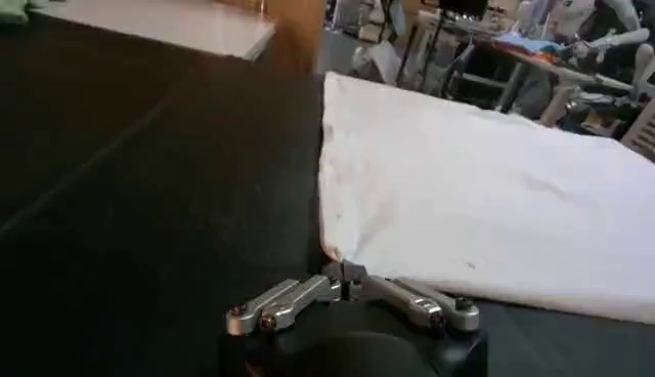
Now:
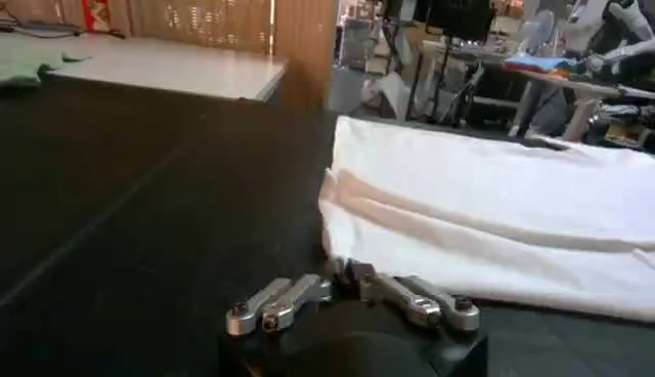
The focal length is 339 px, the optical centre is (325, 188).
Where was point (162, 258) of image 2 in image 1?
[156, 191]
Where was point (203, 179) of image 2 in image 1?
[191, 128]
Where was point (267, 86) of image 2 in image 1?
[257, 45]
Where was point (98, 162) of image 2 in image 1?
[92, 104]
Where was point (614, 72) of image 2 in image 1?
[598, 61]
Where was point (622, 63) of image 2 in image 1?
[607, 52]
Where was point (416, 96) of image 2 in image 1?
[406, 68]
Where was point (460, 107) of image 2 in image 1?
[447, 82]
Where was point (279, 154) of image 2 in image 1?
[264, 111]
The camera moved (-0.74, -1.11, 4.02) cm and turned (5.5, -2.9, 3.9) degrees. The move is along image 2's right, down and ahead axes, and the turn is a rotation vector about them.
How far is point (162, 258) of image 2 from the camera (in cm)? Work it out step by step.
Match in image 1: (156, 191)
Lens distortion: small
Corrected for the turn = (156, 191) rotated by (-5.5, 2.9, -3.9) degrees = (177, 234)
Disparity in y = 234 - 258 = -24 px
Pixels from centre = 234 - 188 = 46 px
Depth = (focal length · move down - pixels from centre · move ahead) / disparity = (339 · (-1.11) - 46 · 4.02) / (-24) = (-376.29 - 184.92) / (-24) = -561.21 / (-24) = 23.4 cm
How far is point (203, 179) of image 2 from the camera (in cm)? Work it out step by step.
Match in image 1: (191, 128)
Lens distortion: small
Corrected for the turn = (191, 128) rotated by (-5.5, 2.9, -3.9) degrees = (209, 170)
Disparity in y = 170 - 179 = -9 px, too small to triangulate
Estimated depth ≈ 32.8 cm
